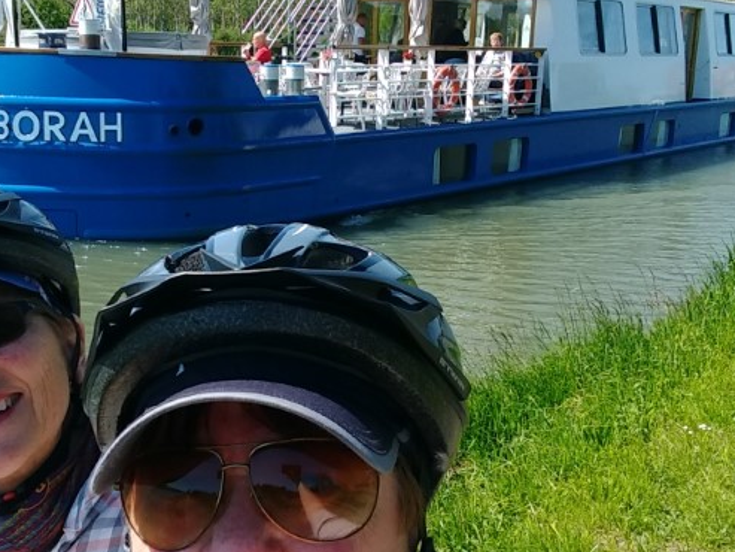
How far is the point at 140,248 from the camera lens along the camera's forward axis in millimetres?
10918

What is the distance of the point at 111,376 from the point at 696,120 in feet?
69.6

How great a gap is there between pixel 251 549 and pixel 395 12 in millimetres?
16684

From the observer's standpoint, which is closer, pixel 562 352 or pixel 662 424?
pixel 662 424

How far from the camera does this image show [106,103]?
10.3m

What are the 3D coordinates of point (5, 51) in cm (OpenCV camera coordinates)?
(-342, -212, 1014)

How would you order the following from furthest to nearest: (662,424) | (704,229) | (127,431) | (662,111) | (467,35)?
1. (662,111)
2. (467,35)
3. (704,229)
4. (662,424)
5. (127,431)

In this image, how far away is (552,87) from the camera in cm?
1640

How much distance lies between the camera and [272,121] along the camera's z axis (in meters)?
11.6

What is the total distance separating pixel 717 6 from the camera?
69.2 feet

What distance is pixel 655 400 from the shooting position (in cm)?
531

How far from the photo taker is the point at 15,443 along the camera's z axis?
1.68m

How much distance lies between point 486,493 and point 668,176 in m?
14.9

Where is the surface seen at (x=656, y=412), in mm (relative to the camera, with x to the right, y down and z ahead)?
(1325, 630, 5118)

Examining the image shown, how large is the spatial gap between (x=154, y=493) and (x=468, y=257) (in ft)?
34.9

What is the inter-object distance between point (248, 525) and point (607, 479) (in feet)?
11.2

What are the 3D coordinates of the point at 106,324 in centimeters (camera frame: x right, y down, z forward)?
(-26, 5, 105)

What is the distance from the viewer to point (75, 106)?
10.2m

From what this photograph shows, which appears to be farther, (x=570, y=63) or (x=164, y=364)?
(x=570, y=63)

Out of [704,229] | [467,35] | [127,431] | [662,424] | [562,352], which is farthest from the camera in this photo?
[467,35]

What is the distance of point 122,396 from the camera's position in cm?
107

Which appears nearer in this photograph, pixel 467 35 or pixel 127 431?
pixel 127 431

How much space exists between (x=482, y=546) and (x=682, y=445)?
127 cm
